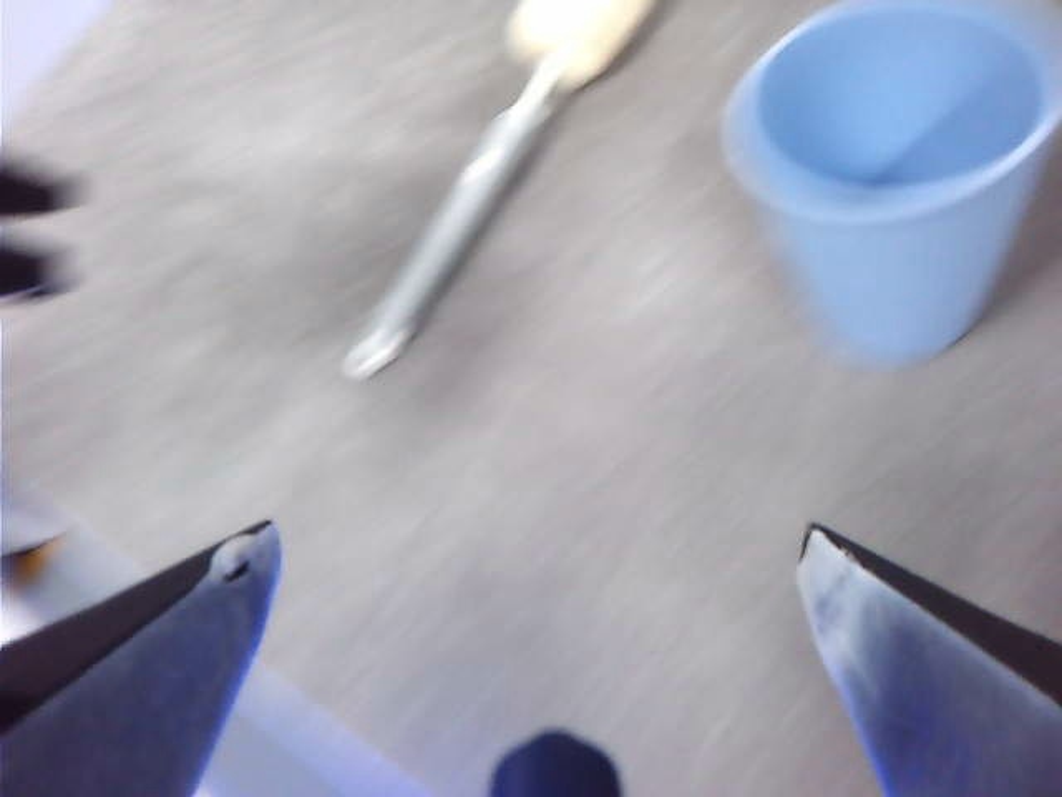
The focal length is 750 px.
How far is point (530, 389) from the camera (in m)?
0.333
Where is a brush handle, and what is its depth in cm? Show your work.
Pixel: (506, 141)
Endpoints: (362, 378), (551, 70)
Apparent span = √((551 - 362)² + (378 - 70)²) = 361 px
Real span ≈ 19.1 cm
Depth = focal length × real span / apparent span = 750 × 19.1 / 361 = 39.7 cm
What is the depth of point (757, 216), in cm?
33.1
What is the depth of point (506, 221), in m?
0.386
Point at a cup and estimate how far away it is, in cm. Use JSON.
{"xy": [886, 133], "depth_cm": 25.1}
